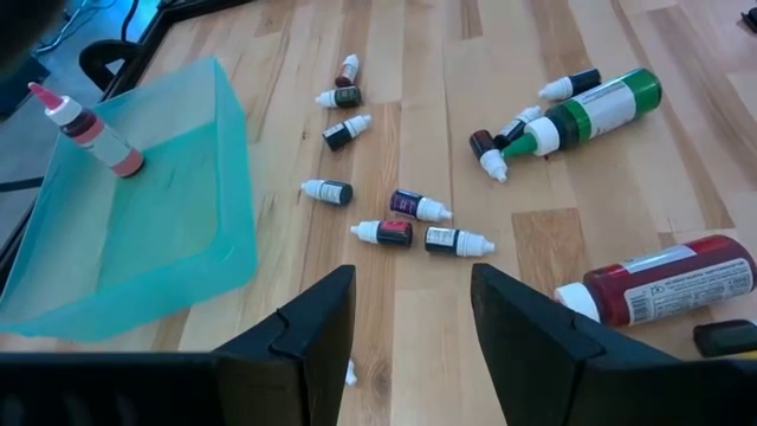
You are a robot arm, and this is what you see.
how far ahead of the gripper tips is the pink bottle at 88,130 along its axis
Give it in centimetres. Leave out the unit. 29.1
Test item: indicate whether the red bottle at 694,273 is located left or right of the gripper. right
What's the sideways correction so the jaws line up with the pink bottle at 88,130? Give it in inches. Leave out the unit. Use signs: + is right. -12.1
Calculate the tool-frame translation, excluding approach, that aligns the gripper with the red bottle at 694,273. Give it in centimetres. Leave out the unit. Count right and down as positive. (15.8, 4.3)
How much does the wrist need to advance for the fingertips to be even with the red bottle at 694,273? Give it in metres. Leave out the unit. 0.085
